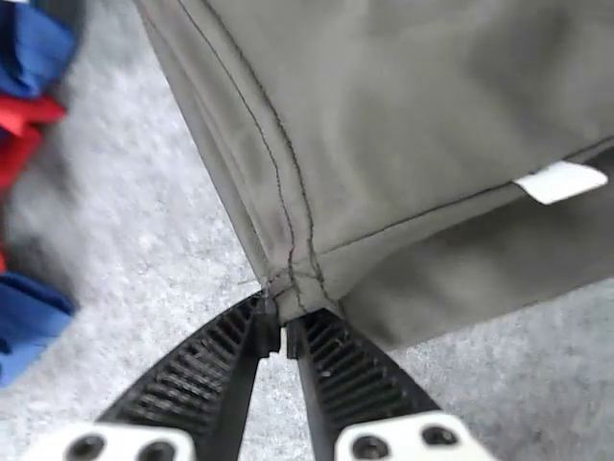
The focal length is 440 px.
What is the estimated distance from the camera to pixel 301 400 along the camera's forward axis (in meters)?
0.17

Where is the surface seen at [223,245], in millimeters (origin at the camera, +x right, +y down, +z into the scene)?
(-27, 7, 158)

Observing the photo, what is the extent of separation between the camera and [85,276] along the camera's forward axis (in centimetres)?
16.5

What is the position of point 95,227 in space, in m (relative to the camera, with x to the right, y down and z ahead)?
(-0.074, 0.000, 0.161)

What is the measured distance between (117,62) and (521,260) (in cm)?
14.8

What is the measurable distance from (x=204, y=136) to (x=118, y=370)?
0.10 meters

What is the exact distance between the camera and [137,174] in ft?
0.51

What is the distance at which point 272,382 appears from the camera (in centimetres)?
16.7

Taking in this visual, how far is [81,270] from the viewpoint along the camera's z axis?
16.5cm

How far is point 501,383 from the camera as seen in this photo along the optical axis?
16.0 cm

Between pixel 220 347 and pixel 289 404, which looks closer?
pixel 220 347

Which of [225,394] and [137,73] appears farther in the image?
[137,73]

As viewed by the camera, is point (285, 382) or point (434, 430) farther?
point (285, 382)

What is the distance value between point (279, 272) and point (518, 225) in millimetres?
77

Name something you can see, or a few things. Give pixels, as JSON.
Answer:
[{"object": "olive-grey shirt", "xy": [403, 126]}, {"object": "white tag", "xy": [561, 181]}]

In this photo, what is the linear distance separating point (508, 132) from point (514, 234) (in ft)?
0.11

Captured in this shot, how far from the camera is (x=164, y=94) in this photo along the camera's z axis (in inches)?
5.90

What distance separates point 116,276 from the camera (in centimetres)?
16.4
